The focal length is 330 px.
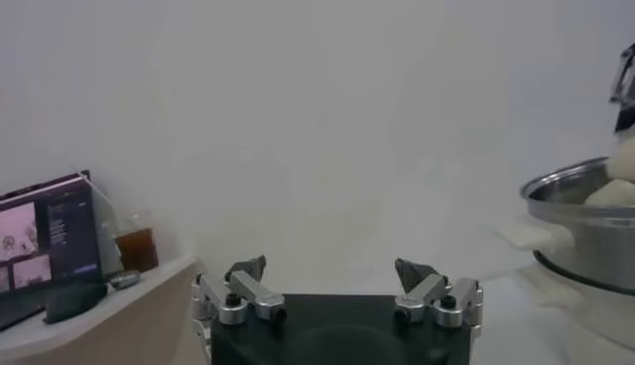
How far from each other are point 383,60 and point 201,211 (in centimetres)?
48.6

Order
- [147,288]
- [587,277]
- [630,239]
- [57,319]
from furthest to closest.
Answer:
1. [147,288]
2. [57,319]
3. [587,277]
4. [630,239]

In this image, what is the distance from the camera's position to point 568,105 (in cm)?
59.9

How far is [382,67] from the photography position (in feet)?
2.084

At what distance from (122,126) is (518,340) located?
0.821 meters

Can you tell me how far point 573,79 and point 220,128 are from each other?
682 mm

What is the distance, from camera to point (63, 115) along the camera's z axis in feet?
2.379

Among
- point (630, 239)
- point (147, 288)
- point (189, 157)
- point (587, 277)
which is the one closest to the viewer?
point (630, 239)

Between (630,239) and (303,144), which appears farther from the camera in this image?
(303,144)

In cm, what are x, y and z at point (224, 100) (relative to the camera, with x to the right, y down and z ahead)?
(-19.3, -18.1, 67.8)

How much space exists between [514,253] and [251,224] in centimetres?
53.2

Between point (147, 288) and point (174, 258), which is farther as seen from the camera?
point (174, 258)

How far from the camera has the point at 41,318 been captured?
1.656 ft

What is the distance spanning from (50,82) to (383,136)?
742mm

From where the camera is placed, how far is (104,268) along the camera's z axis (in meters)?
0.701

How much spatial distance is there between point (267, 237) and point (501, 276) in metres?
0.478

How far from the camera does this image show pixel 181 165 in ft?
2.300

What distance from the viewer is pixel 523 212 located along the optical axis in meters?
0.629

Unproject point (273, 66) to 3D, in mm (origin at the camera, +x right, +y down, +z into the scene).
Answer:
(-89, -244, 660)

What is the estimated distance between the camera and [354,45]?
637 mm

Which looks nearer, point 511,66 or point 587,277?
point 587,277

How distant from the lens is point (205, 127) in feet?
2.257

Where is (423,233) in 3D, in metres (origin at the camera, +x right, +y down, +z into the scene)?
(0.212, 0.091, 0.655)
